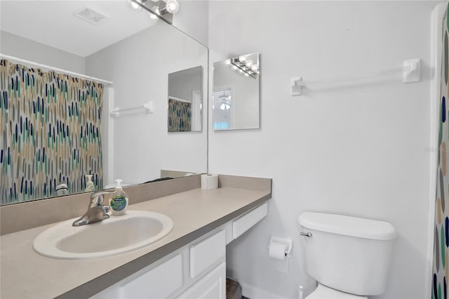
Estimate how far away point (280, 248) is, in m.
1.519
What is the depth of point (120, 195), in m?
1.047
